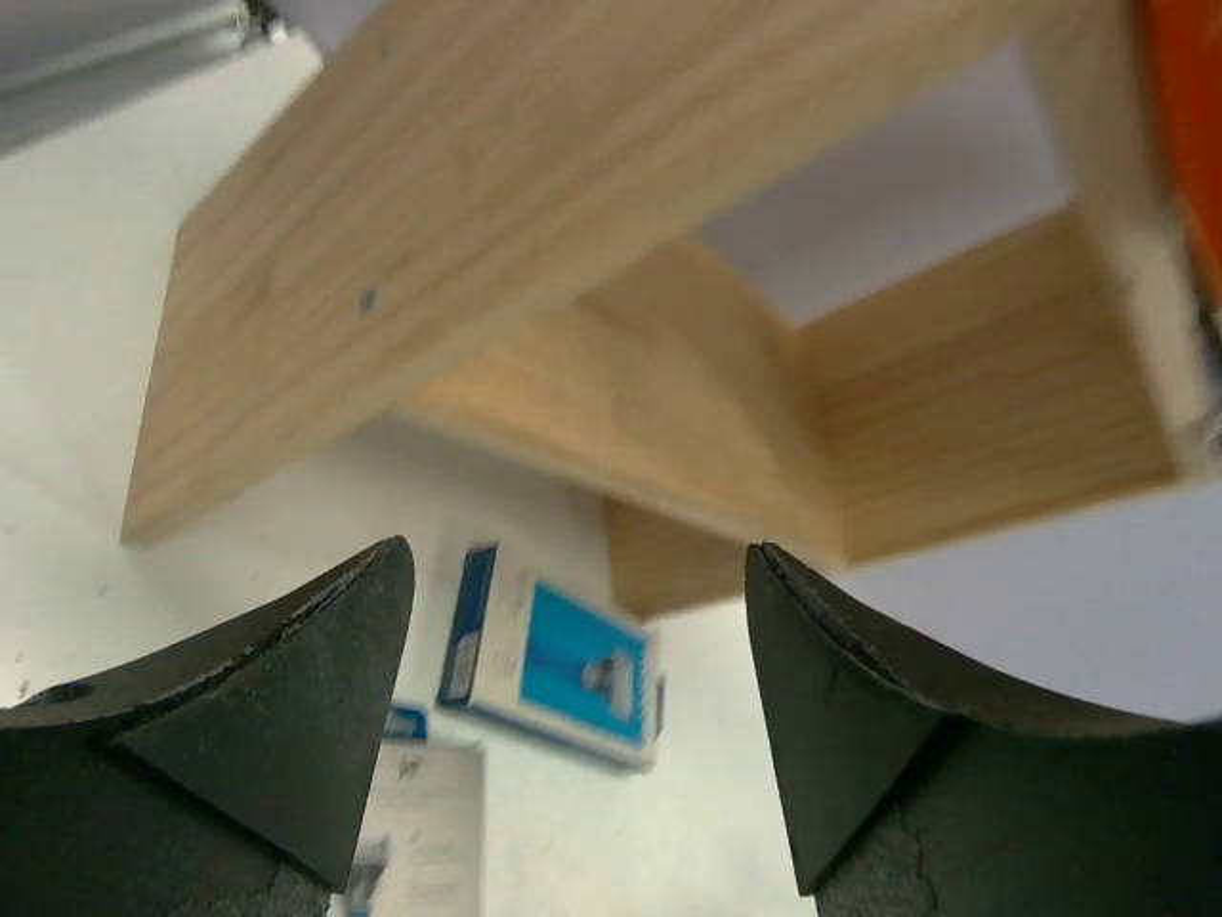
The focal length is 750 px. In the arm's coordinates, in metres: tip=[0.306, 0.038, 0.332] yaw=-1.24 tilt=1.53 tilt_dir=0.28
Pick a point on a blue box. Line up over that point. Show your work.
Blue box: pixel (541, 660)
Going straight down, the gripper lands at: (15, 769)
Offset right in the image ~ 0.262 m
Offset up in the image ~ 0.120 m
Image right, in the arm's axes = (cos(yaw), sin(yaw)) = (cos(-1.24), sin(-1.24)) = (0.325, -0.946)
Image up, in the arm's axes = (-sin(yaw), cos(yaw)) = (0.946, 0.325)
Move = offset right * image right + offset up * image up = 0.262 * (0.325, -0.946) + 0.120 * (0.946, 0.325) = (0.199, -0.209) m
New position = tip + move = (0.306, 0.038) + (0.199, -0.209) = (0.505, -0.171) m
Length of the move = sqrt(0.199**2 + (-0.209)**2) = 0.289 m
Already lined up (within 0.02 m)? 0.289 >= 0.02, so no
